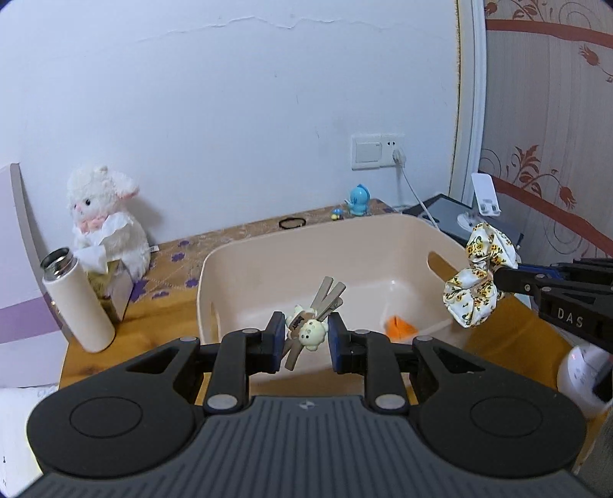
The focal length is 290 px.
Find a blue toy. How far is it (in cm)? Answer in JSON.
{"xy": [358, 196], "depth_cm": 64.3}
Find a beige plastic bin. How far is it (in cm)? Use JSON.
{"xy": [249, 279], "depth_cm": 37.2}
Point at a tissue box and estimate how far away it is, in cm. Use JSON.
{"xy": [111, 287], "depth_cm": 37.6}
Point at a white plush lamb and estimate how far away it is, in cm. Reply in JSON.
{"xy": [99, 192], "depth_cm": 39.8}
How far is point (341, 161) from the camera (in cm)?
67.6
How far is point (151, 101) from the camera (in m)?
0.44
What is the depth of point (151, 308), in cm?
41.3
